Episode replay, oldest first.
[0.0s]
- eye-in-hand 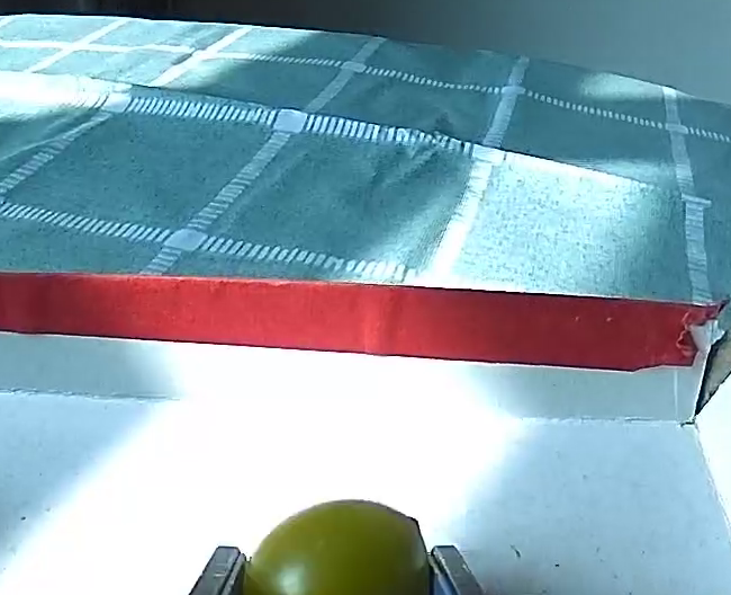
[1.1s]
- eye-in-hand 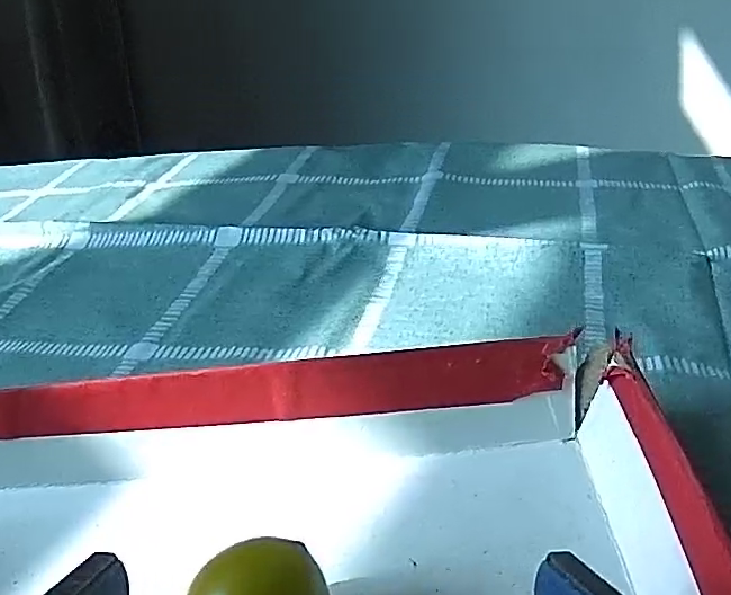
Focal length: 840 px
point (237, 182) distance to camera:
20.5 inches
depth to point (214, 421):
9.9 inches
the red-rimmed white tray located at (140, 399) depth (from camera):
9.8 inches
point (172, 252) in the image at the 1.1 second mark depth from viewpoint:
16.8 inches
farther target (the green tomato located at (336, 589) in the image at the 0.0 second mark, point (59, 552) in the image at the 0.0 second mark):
point (59, 552) in the image at the 0.0 second mark
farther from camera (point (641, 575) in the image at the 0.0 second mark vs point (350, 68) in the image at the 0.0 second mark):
point (350, 68) in the image at the 0.0 second mark
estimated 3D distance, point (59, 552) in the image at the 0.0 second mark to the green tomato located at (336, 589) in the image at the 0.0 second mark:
3.2 inches
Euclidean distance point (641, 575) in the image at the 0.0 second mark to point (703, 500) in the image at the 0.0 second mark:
1.3 inches
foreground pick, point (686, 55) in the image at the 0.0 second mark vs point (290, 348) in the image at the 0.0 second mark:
point (290, 348) in the image at the 0.0 second mark
